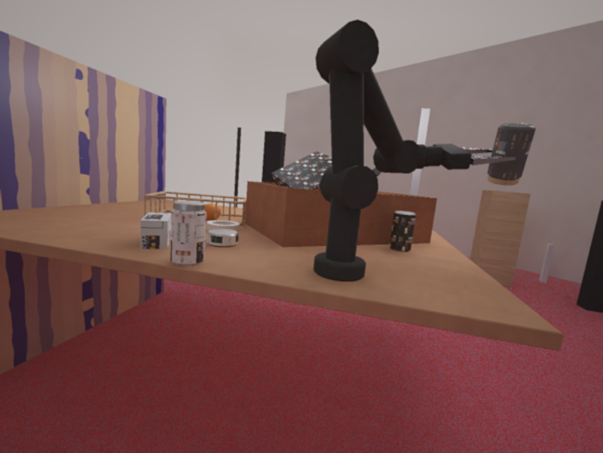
- Checking: how far is the can at (222,238) from my camera right now? Use meters.
- 0.796 meters.
- Tell me the distance from the viewpoint to the jar at (510,146). Use meters.
- 0.769 meters.
- Tell me by how much the point at (101,352) is farther from the camera than the point at (332,257). Use meters.
- 0.643 meters.
- How far does the camera sit from the point at (349,279)? Use meters.
- 0.611 meters.
- Can you tell me which is farther away, the point at (318,258) or the point at (396,241)?
- The point at (396,241).
- What distance is the point at (305,173) from the camera at? Use meters.
- 1.055 meters.
